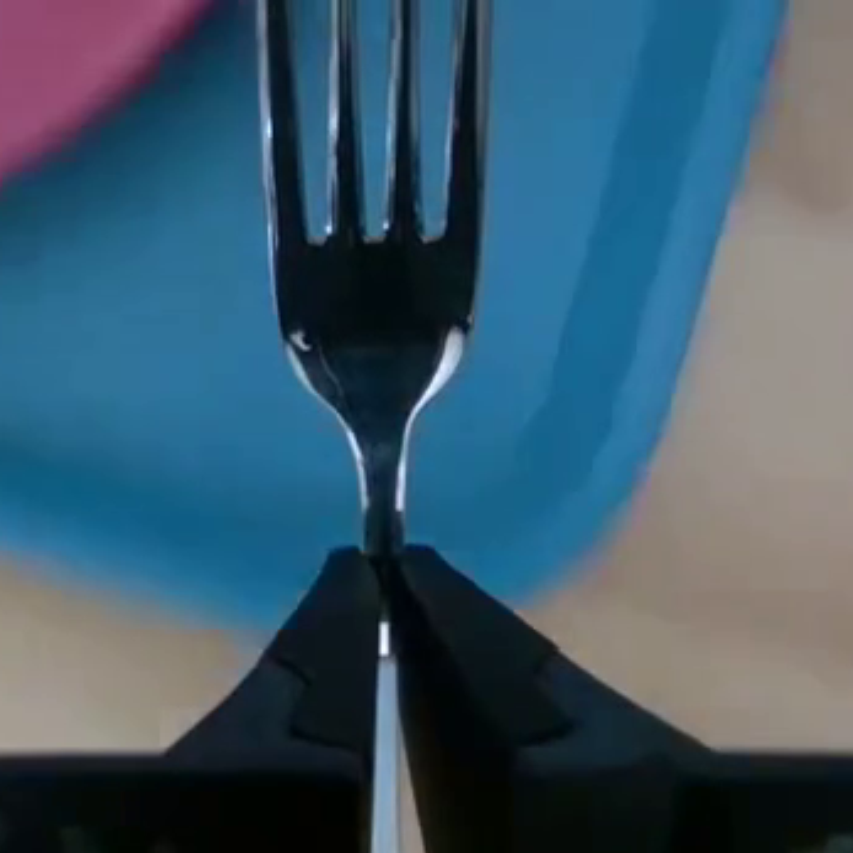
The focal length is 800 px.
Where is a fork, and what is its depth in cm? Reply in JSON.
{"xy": [374, 293], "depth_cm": 11.2}
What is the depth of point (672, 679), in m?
0.185
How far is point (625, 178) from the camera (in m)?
0.179
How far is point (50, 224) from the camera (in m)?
0.202
